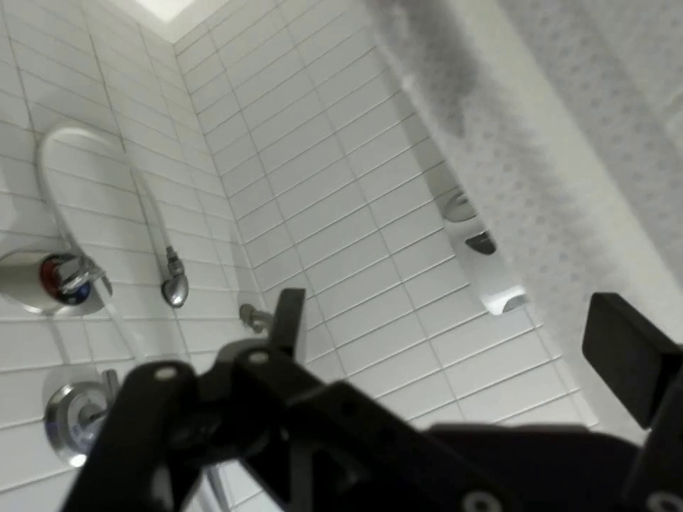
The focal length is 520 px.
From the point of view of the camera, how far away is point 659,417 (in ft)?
0.30

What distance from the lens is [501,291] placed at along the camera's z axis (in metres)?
1.11

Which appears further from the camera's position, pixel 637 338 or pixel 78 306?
pixel 78 306

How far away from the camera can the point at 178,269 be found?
107.7 centimetres

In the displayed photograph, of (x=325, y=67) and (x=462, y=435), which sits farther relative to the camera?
(x=325, y=67)

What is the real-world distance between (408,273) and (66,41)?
915mm

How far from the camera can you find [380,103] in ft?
4.37

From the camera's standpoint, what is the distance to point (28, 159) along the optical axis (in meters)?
0.90

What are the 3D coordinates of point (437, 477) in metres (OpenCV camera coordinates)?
(0.013, 0.031, 0.073)

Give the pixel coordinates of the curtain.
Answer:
[608,163]

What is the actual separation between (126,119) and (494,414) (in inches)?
41.99

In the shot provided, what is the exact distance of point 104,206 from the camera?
3.312ft

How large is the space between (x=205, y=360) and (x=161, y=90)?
2.560 feet

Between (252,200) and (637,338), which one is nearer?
(637,338)

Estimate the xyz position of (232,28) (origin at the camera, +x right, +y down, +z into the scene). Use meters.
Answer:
(-0.322, -0.673, 1.554)

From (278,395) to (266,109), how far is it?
145.2 cm

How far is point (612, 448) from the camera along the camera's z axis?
0.09 meters

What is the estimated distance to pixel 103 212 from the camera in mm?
1001
